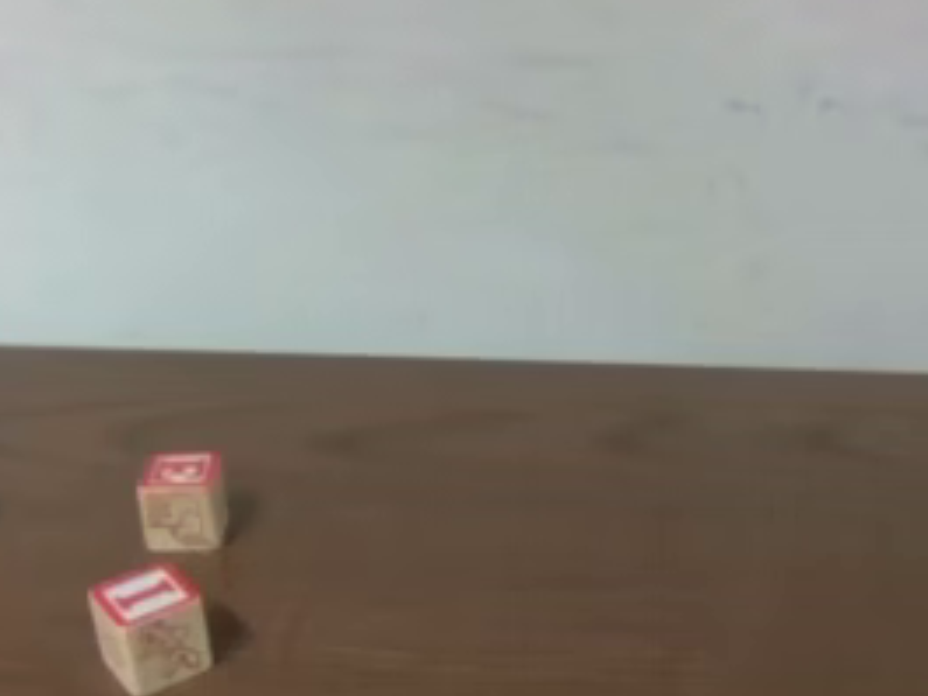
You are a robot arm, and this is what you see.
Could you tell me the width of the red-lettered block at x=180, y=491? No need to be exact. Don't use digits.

Thirty-five millimetres

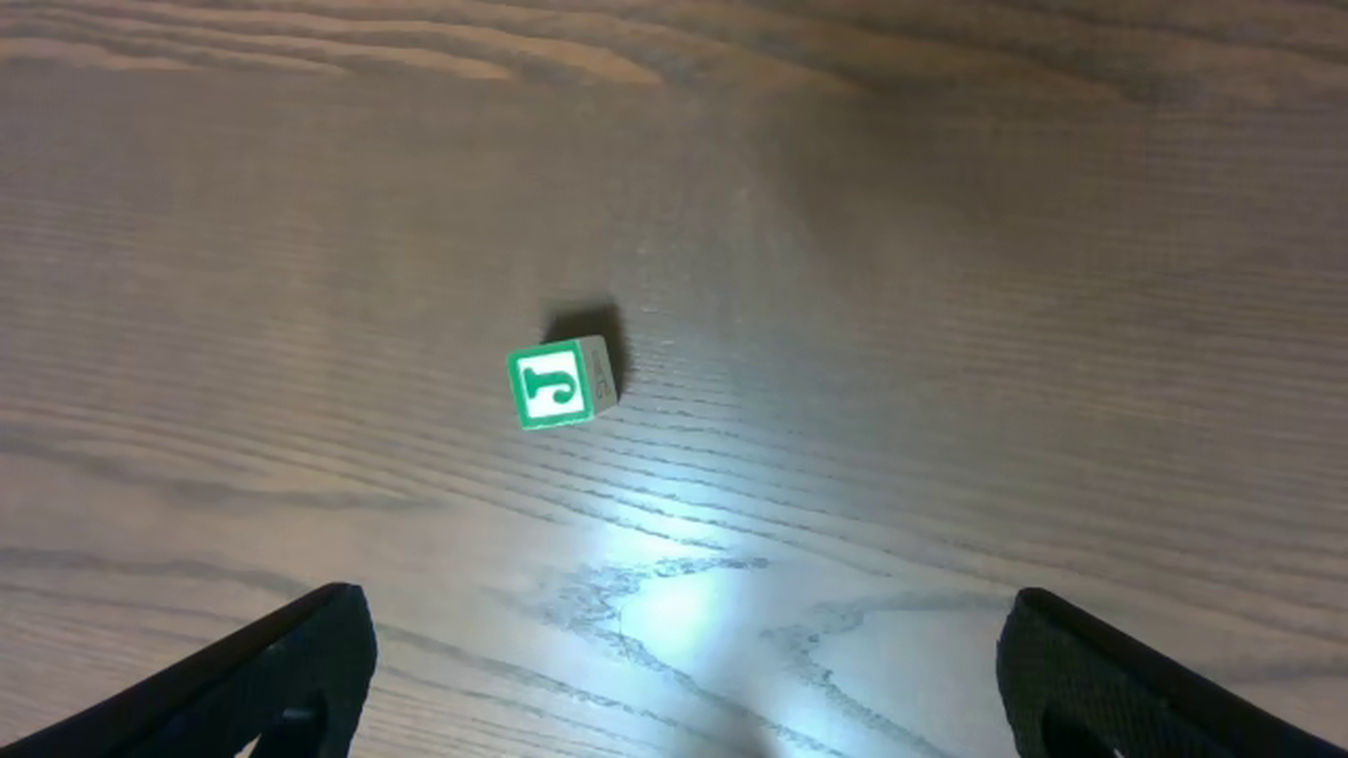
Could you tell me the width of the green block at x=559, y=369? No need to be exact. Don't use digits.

Thirty-eight millimetres

